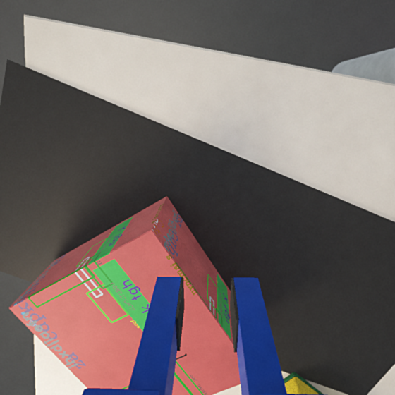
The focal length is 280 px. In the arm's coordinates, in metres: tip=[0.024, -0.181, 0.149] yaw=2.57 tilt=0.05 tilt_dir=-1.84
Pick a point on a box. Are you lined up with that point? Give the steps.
Box: at (115, 299)
Going straight down, the gripper lands at: (210, 183)
Gap right in the image ≈ -0.084 m
Gap up in the image ≈ -0.086 m
Image right, in the arm's axes = (cos(yaw), sin(yaw)) = (cos(2.57), sin(2.57)) = (-0.841, 0.541)
Image up, in the arm's axes = (-sin(yaw), cos(yaw)) = (-0.541, -0.841)
Move = gap right × image right + gap up × image up = -0.084 × (-0.841, 0.541) + (-0.086) × (-0.541, -0.841) = (0.117, 0.027) m
New position = tip + move = (0.024, -0.181) + (0.117, 0.027) = (0.141, -0.154) m
Length of the move = √(0.117² + 0.027²) = 0.120 m
Lined up (within 0.02 m)? 0.120 ≥ 0.02, so no
